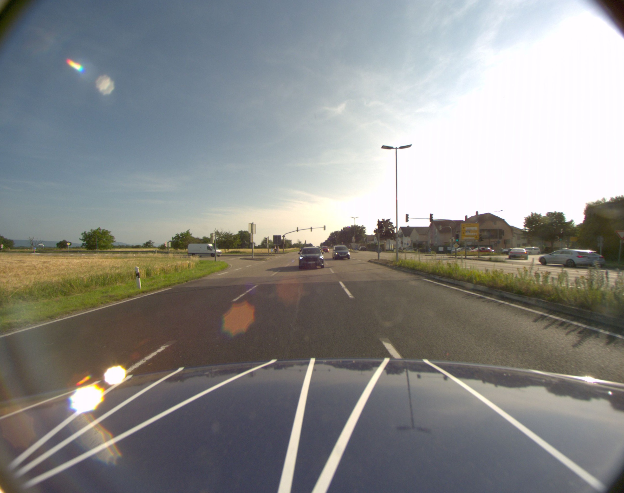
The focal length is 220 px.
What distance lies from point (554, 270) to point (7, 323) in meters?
25.8

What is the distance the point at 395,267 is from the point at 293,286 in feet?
26.7

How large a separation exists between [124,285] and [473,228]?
36623mm

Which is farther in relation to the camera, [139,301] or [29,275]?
[29,275]

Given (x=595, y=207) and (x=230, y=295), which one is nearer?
(x=230, y=295)

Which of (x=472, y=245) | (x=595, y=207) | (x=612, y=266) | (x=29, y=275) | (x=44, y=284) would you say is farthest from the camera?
(x=472, y=245)

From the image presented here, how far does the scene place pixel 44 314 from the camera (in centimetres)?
608

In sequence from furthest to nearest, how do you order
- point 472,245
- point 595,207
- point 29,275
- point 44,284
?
1. point 472,245
2. point 595,207
3. point 29,275
4. point 44,284

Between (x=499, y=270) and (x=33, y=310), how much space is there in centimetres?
2225

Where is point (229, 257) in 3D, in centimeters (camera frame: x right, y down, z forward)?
(-1431, 154, 3736)

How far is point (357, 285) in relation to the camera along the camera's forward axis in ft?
30.2

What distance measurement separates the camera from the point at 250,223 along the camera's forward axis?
32.5 m

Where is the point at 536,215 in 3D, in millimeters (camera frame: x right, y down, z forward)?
(59308, -8830, 58303)

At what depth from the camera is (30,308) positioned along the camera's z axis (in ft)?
22.7

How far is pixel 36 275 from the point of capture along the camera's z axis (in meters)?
13.1

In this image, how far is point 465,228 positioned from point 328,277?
89.5 ft

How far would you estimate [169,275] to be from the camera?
1490cm

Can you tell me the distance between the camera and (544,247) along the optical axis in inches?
2544

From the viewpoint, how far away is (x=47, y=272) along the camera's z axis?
13985 millimetres

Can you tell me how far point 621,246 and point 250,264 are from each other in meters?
37.5

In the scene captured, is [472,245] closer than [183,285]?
No

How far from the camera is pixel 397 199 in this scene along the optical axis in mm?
15452

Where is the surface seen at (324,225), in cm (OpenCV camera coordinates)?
(278, -563, 5378)
